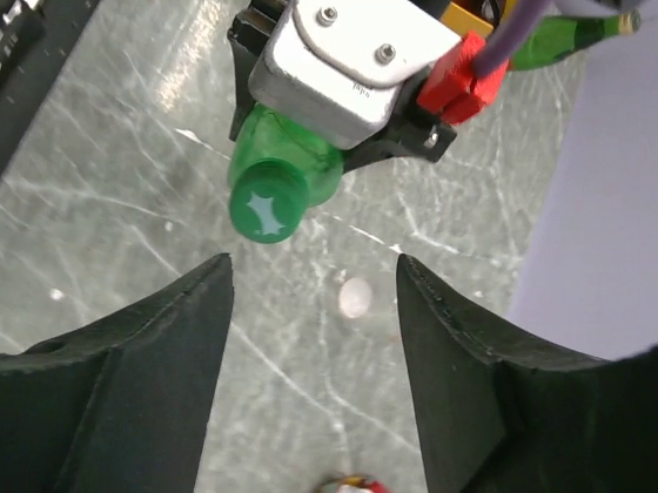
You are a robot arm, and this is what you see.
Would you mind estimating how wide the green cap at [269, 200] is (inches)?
The green cap at [269, 200]: about 1.2 inches.
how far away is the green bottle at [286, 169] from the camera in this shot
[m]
The camera is 0.198 meters from the green bottle at [286, 169].
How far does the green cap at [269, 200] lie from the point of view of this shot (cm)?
18.2 centimeters, roughly.
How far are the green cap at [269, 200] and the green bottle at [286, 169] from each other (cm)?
They're about 2.1 centimeters apart.
